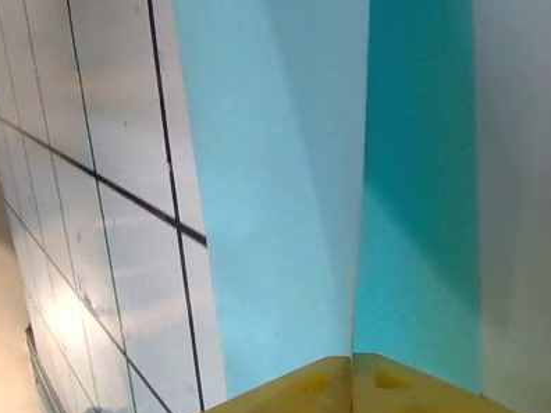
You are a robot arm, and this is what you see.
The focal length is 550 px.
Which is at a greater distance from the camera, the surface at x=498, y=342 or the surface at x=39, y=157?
the surface at x=39, y=157
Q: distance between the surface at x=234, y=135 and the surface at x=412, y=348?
72 millimeters
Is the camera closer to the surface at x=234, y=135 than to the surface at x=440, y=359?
no
